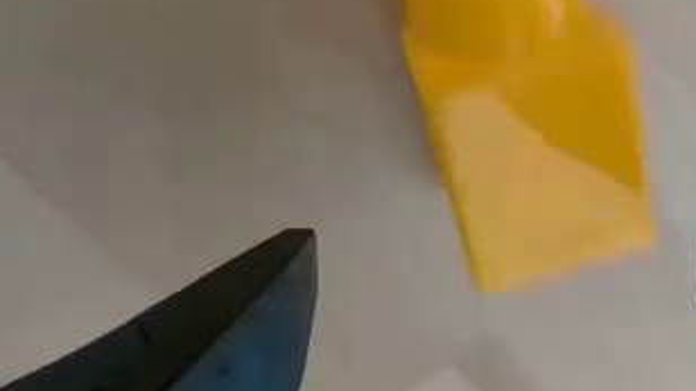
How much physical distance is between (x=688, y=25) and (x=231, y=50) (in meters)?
0.088

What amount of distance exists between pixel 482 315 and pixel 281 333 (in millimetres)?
90

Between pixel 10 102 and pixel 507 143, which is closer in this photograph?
pixel 507 143

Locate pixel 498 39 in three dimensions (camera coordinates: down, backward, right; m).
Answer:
(-0.023, -0.104, 0.022)

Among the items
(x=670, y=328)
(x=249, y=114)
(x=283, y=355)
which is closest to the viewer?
(x=283, y=355)

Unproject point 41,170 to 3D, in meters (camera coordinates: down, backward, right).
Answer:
(-0.005, -0.139, -0.055)

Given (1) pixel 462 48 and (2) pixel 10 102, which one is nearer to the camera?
(1) pixel 462 48

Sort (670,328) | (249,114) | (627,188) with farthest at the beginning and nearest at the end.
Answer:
1. (670,328)
2. (249,114)
3. (627,188)

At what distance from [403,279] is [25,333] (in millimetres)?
78

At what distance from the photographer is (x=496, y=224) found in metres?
0.118

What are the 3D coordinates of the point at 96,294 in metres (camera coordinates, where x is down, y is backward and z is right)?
(0.019, -0.156, -0.050)

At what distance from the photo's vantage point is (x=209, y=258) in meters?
0.154

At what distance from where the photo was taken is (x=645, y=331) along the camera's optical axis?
0.596 feet

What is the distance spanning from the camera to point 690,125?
148mm

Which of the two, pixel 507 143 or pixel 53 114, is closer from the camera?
pixel 507 143

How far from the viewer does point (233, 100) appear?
0.135 m

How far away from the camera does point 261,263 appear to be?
0.301 ft

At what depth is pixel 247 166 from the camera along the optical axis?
0.143 meters

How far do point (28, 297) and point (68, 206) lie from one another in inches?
0.92

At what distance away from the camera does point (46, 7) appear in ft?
0.401

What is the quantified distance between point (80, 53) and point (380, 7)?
5.1 centimetres

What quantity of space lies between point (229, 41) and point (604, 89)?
64mm

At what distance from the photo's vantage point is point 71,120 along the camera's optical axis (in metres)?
0.134
